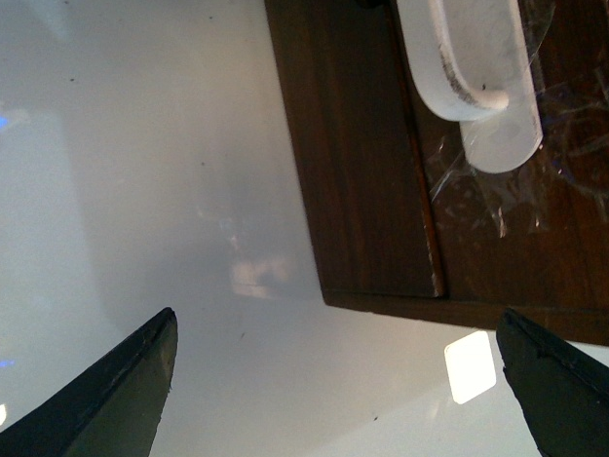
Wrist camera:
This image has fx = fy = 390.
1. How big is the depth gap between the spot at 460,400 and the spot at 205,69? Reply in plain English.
Compared with the spot at 205,69, the spot at 460,400 is farther from the lens by 8.8 cm.
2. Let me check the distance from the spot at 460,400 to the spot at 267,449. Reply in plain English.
Taking depth into account, the spot at 460,400 and the spot at 267,449 are 19.5 cm apart.
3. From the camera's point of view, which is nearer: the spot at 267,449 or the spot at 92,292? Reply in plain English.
When the spot at 267,449 and the spot at 92,292 are compared by distance to the camera, the closer is the spot at 92,292.
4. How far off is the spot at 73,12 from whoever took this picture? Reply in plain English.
By my estimate, the spot at 73,12 is 23.1 cm from the camera.
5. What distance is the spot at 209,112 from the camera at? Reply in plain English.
The distance from the camera to the spot at 209,112 comes out to 26.3 cm.
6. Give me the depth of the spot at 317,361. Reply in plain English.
The camera is separated from the spot at 317,361 by 28.2 cm.
